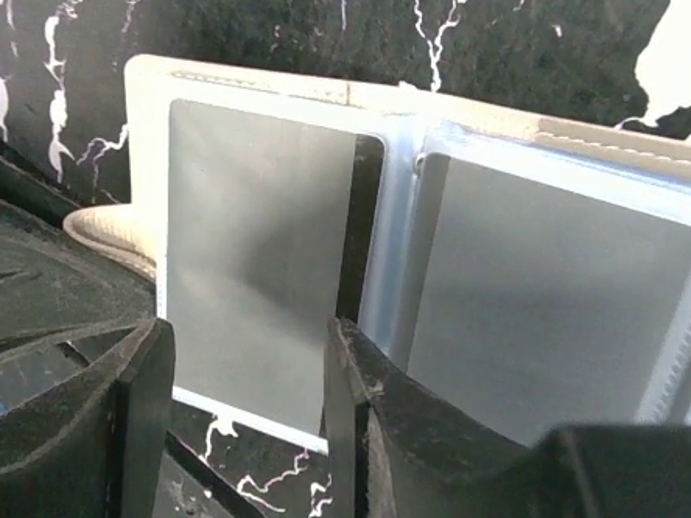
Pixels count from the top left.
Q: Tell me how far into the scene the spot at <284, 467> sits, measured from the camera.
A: About 21.3 cm.
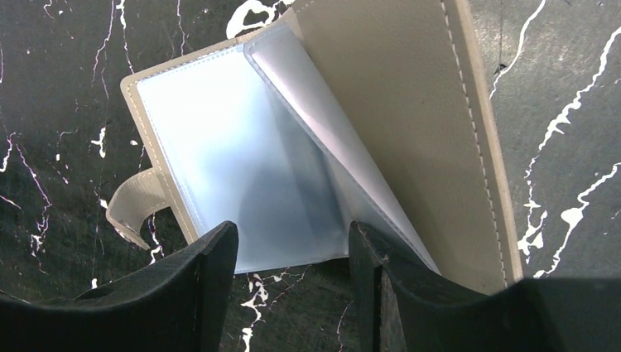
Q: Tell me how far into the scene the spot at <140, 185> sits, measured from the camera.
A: About 17.1 cm.
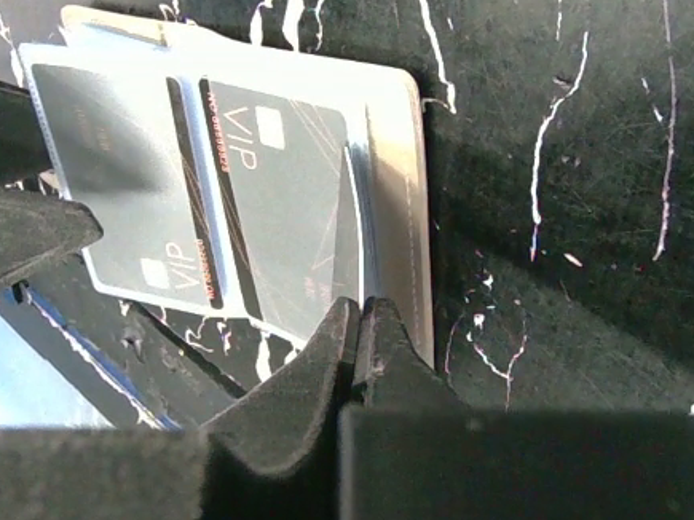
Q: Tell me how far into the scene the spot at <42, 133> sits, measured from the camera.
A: About 23.9 cm.
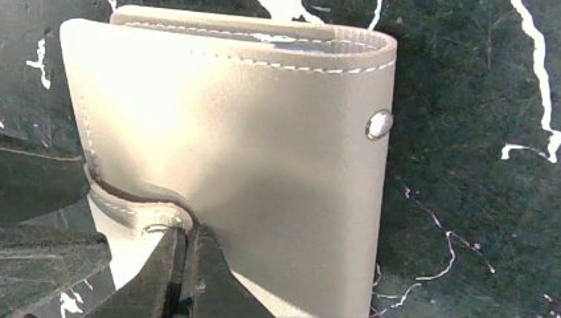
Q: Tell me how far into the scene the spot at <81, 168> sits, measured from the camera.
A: About 14.6 cm.
